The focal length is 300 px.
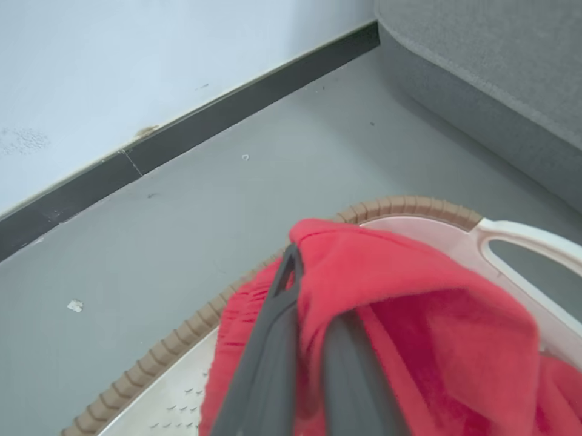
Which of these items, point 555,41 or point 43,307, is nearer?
point 555,41

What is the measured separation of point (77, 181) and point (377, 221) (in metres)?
0.34

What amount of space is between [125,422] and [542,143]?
0.36m

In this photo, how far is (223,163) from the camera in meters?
0.39

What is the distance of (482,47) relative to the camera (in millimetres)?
235

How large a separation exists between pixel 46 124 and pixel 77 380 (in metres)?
0.24

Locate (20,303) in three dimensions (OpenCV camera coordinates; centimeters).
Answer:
(-28.2, 8.9, 31.9)

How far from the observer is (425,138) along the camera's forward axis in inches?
15.27

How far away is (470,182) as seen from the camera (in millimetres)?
348

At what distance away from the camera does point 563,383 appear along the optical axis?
0.14 m

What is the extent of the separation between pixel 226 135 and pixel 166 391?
1.087 feet

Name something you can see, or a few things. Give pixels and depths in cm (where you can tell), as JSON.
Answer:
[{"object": "clothing", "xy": [441, 327]}, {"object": "dark baseboard", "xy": [199, 122], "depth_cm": 38.8}, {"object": "basket", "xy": [411, 206], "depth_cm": 16.3}]

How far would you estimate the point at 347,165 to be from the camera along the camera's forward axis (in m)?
0.38

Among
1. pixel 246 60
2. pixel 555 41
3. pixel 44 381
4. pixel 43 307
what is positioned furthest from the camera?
pixel 246 60

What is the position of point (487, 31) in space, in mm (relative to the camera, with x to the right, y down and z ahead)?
(164, -156, 224)

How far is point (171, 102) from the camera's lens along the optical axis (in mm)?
349

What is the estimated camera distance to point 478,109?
28.1 centimetres

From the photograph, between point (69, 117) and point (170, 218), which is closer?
point (69, 117)
